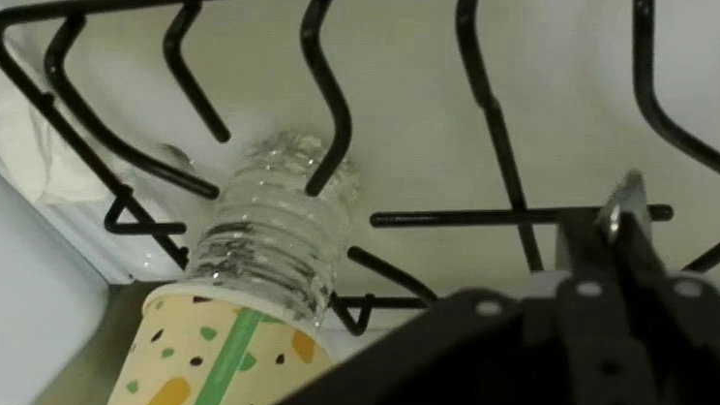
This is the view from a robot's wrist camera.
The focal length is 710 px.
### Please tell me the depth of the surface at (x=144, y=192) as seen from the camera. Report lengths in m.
0.404 meters.

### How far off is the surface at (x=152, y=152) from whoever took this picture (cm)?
38.6 centimeters.

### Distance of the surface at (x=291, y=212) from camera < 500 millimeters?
Yep.

